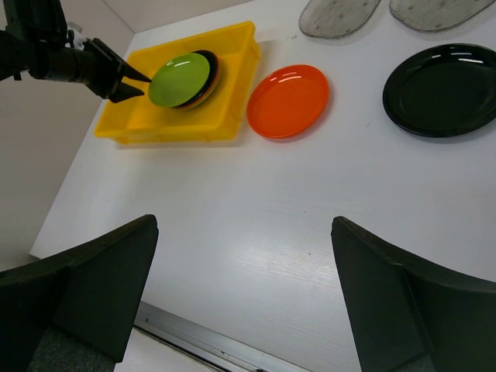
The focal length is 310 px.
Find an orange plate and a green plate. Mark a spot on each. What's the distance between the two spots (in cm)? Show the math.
Orange plate: pixel (290, 98), depth ≈ 53.7 cm
Green plate: pixel (180, 79), depth ≈ 67.3 cm
Offset across the image ≈ 24.3 cm
Depth offset = 67.3 - 53.7 = 13.6 cm
Total distance = sqrt(offset across the image^2 + depth offset^2) = sqrt(24.3^2 + 13.6^2) = 27.8 cm
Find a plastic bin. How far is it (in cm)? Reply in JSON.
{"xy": [133, 120], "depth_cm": 74.3}
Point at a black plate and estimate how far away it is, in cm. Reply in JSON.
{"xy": [439, 94], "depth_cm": 41.6}
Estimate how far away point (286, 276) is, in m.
0.419
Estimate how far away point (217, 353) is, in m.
0.424
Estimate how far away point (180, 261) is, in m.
0.512
